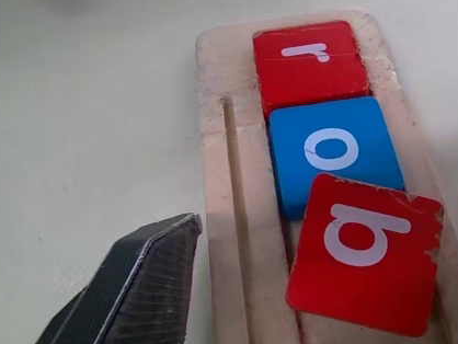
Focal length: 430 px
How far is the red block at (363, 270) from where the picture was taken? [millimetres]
I'd say 94 millimetres.
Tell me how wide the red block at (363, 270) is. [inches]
My estimate is 1.2 inches.
